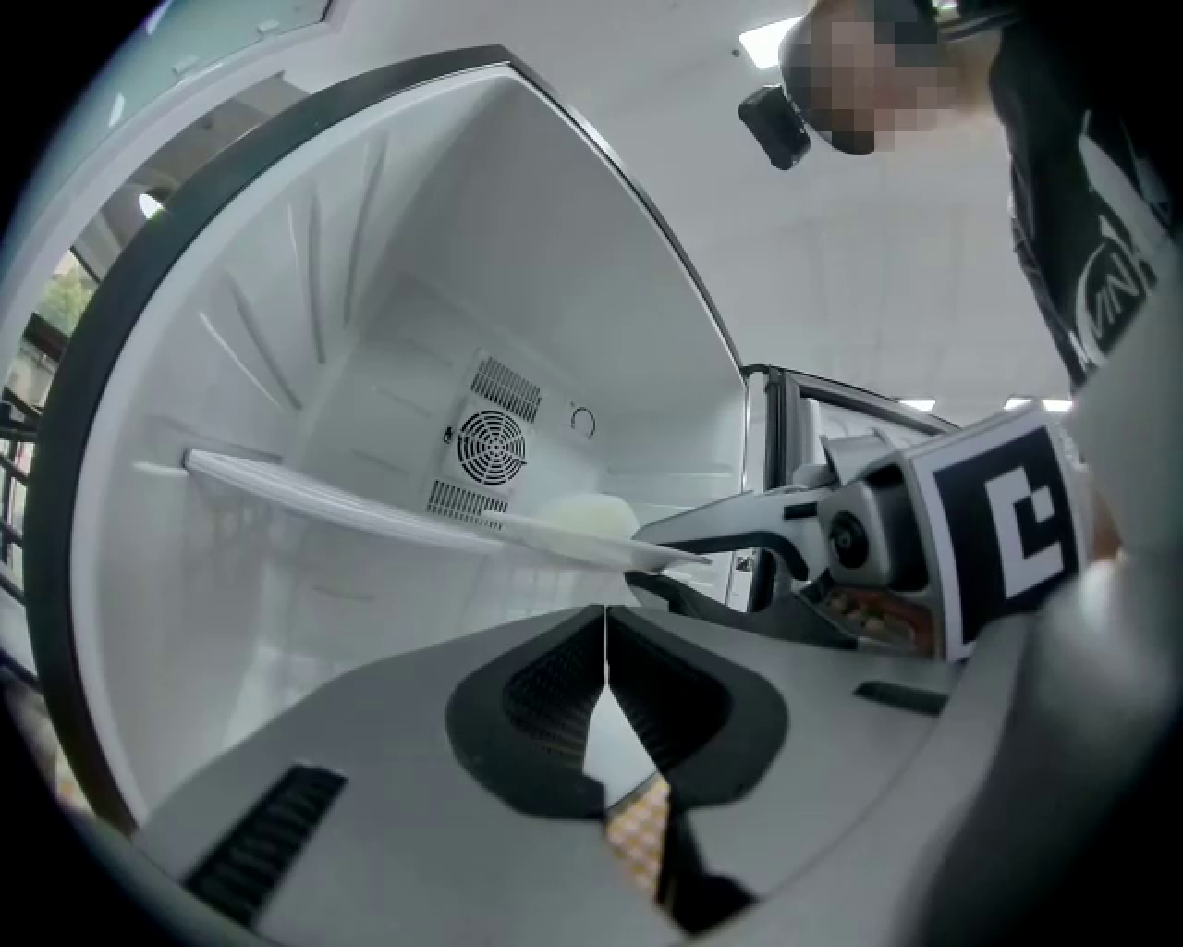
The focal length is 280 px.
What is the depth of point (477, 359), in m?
0.28
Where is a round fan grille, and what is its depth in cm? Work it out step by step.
Location: (490, 442)
Edge pixels: (491, 411), (491, 485)
Apparent span = 485 − 411 = 74 px
True span ≈ 8.0 cm
Depth = focal length × true span / apparent span = 280 × 8.0 / 74 = 30.3 cm
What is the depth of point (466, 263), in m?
0.20
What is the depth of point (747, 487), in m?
0.28
